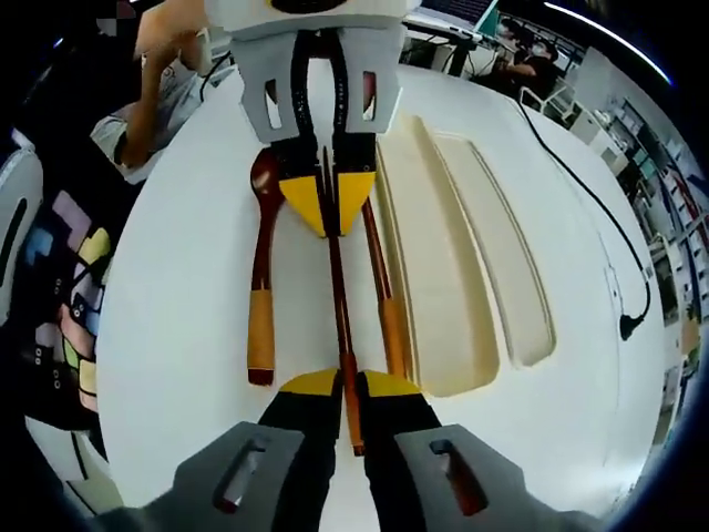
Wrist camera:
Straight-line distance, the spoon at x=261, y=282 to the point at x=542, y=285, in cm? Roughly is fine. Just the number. 22
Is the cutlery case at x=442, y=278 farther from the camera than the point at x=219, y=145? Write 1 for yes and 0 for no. 0
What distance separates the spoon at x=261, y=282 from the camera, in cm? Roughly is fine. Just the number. 13
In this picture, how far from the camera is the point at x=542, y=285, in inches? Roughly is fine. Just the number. 6
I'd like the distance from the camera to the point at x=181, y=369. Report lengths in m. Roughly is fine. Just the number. 0.11
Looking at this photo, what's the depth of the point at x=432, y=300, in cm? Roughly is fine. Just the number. 14
